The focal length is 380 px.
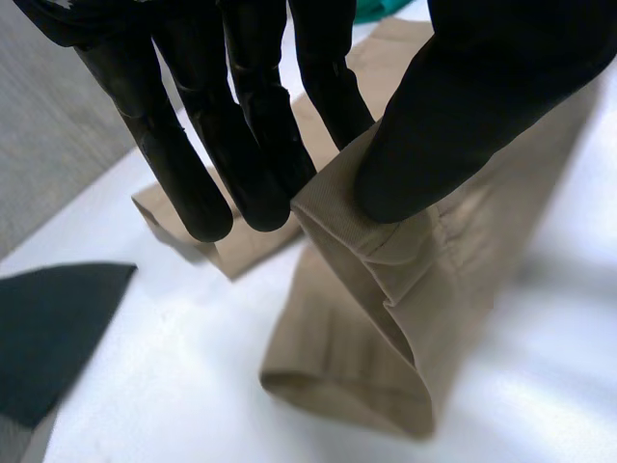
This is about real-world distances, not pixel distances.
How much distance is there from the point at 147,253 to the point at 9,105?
441 mm

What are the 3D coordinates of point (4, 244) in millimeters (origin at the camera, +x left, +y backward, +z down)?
(554, -680, 18)

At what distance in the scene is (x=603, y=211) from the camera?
25.1cm

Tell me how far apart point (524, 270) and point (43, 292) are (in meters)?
0.46

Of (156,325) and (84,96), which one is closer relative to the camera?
(156,325)

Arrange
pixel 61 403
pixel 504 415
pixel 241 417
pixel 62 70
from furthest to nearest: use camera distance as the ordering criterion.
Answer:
pixel 62 70 > pixel 61 403 > pixel 241 417 > pixel 504 415

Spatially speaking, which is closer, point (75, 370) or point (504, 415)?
point (504, 415)

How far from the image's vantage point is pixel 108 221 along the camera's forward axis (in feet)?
1.91

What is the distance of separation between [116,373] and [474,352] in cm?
29.7

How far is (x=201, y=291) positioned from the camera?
0.37m

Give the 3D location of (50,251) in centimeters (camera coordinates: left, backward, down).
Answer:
(42.0, -60.8, 2.7)

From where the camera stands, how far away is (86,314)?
1.268ft

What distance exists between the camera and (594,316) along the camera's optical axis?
21.5cm

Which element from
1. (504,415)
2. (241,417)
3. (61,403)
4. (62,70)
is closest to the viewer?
(504,415)

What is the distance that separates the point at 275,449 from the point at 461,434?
0.11m

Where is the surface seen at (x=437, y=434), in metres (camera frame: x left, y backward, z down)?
(-0.072, -0.211, 0.112)

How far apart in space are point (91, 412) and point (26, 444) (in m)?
0.06

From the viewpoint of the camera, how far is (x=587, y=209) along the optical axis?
257mm

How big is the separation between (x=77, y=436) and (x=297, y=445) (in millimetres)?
195

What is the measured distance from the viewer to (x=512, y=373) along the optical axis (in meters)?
0.21

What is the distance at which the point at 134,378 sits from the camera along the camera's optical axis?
32.3cm

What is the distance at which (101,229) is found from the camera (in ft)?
1.88

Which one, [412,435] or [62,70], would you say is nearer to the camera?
[412,435]
